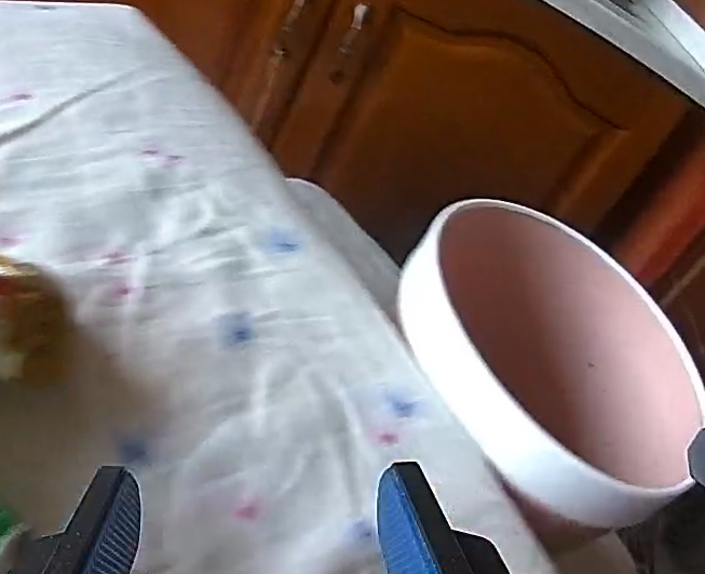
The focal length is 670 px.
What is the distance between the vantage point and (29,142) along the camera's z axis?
285 millimetres

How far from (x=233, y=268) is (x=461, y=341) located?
4.08 inches

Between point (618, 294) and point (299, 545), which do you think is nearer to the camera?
point (299, 545)

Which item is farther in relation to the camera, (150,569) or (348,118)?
(348,118)

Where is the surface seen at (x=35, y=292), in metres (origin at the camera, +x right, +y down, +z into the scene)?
(-0.099, 0.001, 0.193)

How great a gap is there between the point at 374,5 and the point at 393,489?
69.4 cm

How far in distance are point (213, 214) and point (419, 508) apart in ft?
0.742

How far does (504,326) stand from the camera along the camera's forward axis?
453 mm

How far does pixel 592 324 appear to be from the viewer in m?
0.434

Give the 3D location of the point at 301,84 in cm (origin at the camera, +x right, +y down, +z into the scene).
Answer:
(-5.7, -24.5, 78.2)

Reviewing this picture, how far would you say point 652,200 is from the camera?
87.5cm

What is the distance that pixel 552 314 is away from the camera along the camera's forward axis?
44.3 centimetres

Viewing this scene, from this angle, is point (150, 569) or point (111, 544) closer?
point (111, 544)

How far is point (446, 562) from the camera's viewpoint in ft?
0.293

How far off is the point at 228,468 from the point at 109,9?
342mm

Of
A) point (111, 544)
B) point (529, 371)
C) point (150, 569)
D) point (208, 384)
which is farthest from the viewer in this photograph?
point (529, 371)

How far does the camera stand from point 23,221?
10.01 inches

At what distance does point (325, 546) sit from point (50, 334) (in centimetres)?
11.6

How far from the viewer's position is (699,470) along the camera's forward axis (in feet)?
0.575

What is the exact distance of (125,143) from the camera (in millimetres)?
310

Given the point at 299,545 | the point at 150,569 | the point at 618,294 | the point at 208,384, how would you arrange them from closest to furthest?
the point at 150,569, the point at 299,545, the point at 208,384, the point at 618,294

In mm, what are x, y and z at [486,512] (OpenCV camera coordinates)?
(56, 90, 258)

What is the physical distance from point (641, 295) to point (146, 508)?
33.8 centimetres
